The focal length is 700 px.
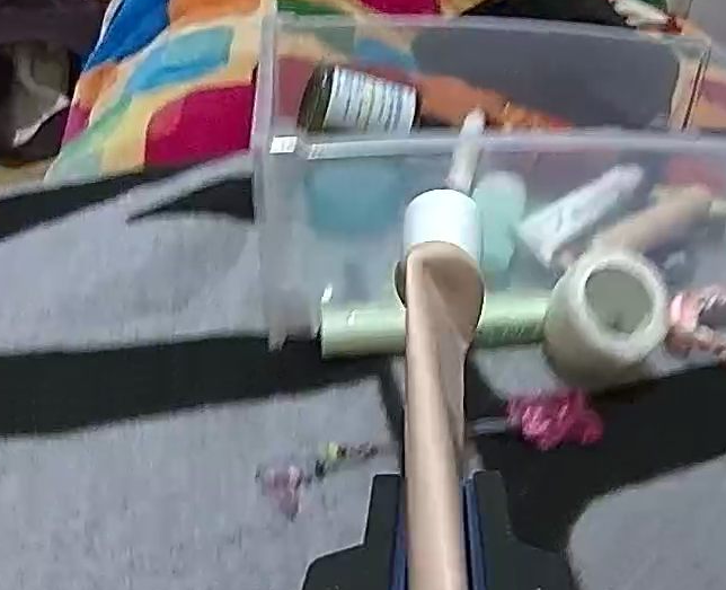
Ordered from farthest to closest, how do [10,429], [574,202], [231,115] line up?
[231,115] > [574,202] > [10,429]

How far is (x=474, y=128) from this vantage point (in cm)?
33.9

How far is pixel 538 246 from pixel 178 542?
0.495ft

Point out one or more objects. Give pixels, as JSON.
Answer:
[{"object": "beige tube", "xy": [442, 451]}, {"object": "clear plastic box", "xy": [724, 141]}]

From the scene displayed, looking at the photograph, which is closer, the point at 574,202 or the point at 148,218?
the point at 574,202

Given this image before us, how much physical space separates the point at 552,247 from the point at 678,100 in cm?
20.9

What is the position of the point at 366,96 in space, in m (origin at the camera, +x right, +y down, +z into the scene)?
(0.001, -0.092, 0.315)

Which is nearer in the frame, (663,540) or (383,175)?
(663,540)

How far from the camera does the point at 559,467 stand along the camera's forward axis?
194 millimetres

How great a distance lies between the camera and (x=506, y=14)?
804mm

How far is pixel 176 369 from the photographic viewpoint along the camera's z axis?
22.7 cm

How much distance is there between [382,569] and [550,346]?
15.1 cm

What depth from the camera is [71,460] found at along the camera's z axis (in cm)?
19.3

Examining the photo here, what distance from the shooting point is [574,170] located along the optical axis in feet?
0.711

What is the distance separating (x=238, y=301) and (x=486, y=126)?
6.67 inches

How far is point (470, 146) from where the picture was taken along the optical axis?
207 millimetres

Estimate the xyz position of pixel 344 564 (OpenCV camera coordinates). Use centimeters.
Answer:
(-0.3, 3.8, 9.3)

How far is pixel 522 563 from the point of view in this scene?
8.9 centimetres
